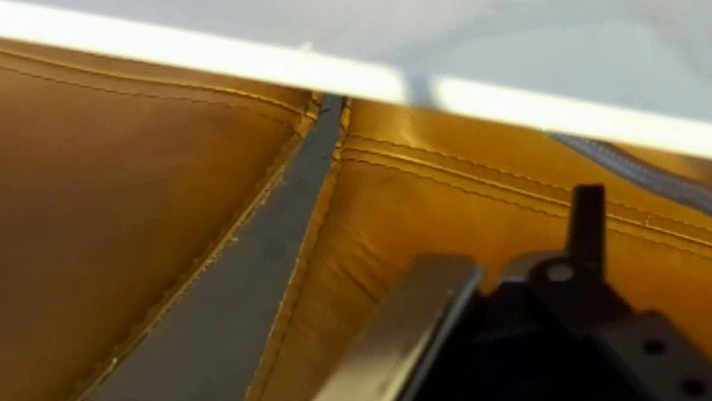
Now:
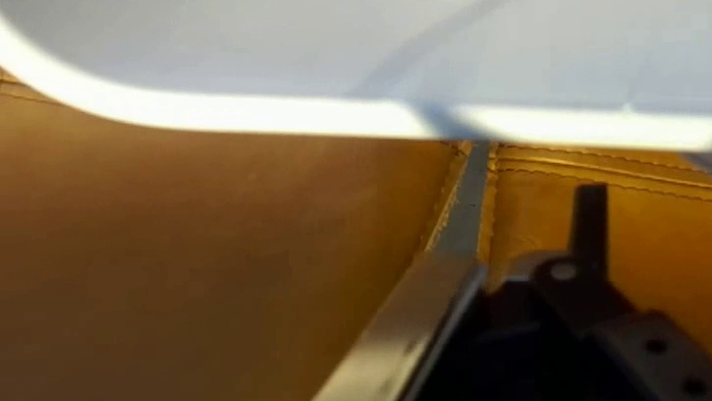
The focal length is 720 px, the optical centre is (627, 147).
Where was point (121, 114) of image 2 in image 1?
out of view
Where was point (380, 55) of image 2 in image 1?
out of view
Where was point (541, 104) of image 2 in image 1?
[234, 27]
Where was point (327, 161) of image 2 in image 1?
[152, 125]
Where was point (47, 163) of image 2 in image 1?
out of view
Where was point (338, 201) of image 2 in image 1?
[152, 166]
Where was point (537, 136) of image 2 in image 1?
[220, 55]
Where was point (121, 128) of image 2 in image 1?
out of view
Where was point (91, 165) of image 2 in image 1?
out of view
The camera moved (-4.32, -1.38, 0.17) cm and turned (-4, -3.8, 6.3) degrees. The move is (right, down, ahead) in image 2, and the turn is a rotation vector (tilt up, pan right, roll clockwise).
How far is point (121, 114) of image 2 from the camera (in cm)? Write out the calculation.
Same point in image 1: out of view, so can't triangulate
Depth: about 10.8 cm
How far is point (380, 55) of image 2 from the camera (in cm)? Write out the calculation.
Same point in image 1: out of view, so can't triangulate
Depth: about 12.4 cm
